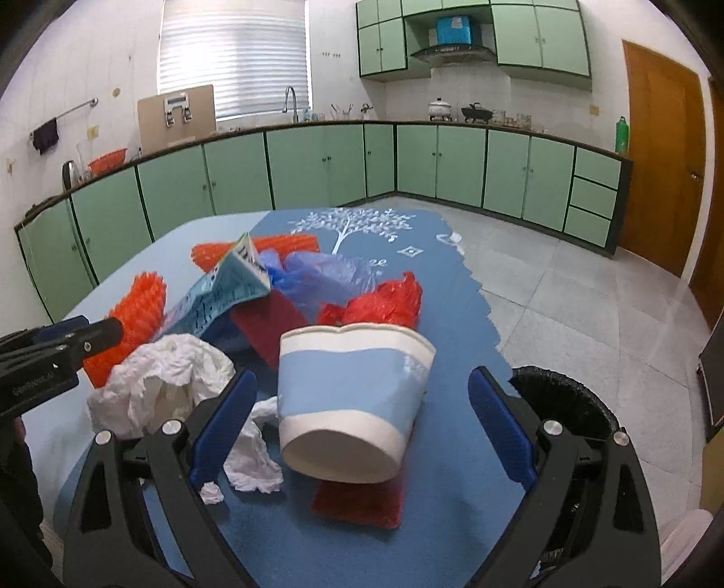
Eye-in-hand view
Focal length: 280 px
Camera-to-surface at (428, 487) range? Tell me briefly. Close to 0.119 m.
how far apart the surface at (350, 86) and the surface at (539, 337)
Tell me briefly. About 2.872 m apart.
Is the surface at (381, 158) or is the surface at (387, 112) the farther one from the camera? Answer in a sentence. The surface at (387, 112) is farther.
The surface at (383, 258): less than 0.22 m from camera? No.
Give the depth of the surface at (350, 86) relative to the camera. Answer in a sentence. That's 2.308 m.
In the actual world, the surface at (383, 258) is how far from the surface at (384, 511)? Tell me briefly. About 0.274 m.
